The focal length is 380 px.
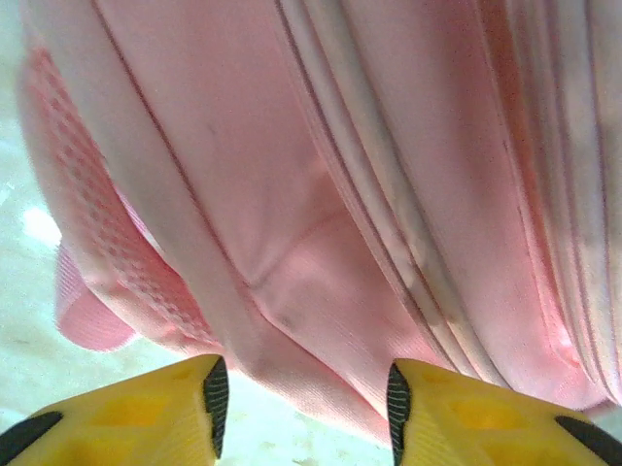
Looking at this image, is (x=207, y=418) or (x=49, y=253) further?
(x=49, y=253)

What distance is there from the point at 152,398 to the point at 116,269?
0.156ft

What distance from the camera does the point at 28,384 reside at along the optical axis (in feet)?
0.58

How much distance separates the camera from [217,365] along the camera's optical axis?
0.08 m

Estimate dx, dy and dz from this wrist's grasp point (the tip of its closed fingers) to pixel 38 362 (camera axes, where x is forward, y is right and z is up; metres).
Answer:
(0.080, -0.126, -0.025)

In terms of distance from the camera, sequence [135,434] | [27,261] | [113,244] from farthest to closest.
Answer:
[27,261]
[113,244]
[135,434]

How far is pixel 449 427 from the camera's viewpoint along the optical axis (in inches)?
2.39

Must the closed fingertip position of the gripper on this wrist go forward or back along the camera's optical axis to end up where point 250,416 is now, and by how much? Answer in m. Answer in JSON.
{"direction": "forward", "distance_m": 0.142}

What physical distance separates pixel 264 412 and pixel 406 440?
0.18 meters

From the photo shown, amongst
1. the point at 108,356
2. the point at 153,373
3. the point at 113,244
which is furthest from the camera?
the point at 108,356

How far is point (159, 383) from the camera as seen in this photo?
0.241ft

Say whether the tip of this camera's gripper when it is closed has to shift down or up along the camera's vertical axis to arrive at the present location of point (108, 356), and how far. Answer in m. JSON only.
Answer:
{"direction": "down", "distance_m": 0.026}

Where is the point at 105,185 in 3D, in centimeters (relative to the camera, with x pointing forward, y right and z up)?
(10.2, -5.5, 1.3)

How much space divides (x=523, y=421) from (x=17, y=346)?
19.5 centimetres

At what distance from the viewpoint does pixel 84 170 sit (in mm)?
100

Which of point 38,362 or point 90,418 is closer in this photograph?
point 90,418

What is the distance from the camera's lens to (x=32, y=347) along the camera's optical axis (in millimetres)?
169

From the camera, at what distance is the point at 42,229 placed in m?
0.15

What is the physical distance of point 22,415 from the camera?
18.1 centimetres

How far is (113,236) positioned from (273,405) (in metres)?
0.17

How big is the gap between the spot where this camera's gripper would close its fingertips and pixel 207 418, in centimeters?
2.8

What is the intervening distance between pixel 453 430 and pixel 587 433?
21mm

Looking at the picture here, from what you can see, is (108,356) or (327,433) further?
(327,433)

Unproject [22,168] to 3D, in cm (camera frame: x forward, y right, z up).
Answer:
(14.0, -10.6, 2.4)

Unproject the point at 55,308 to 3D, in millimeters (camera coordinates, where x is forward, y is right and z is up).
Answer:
(163, -109, -32)

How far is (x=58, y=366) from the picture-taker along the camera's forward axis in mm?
177

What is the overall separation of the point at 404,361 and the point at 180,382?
0.05m
